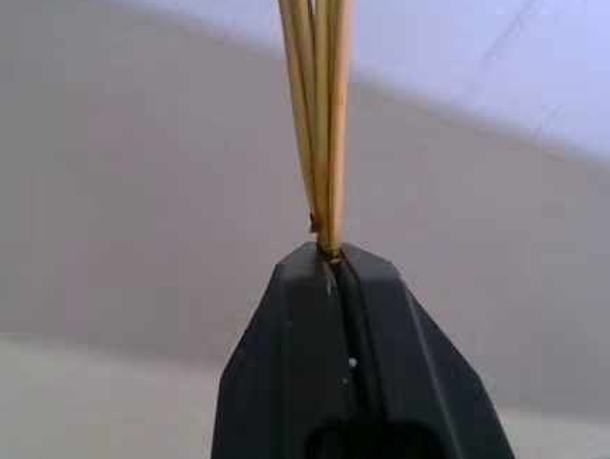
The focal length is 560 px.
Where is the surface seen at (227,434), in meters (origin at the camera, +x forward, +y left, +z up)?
(0.062, 0.009, -0.023)

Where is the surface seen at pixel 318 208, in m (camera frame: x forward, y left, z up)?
(0.090, -0.002, 0.003)

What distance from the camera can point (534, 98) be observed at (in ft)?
2.334

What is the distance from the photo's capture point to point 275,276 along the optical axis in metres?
0.084

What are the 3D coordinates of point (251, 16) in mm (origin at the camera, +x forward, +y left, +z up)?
(576, 56, 222)

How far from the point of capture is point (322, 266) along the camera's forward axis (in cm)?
8.6

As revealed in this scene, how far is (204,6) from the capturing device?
563 millimetres

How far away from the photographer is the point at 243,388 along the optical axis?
0.067 m

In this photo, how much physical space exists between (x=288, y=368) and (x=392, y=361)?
0.012m

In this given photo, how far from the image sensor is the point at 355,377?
0.226 feet

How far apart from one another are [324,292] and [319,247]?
1.3 cm

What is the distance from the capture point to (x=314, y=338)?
71mm

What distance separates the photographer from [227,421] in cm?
6.3

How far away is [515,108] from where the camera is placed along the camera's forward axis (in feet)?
2.357

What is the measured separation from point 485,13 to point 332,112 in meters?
0.603
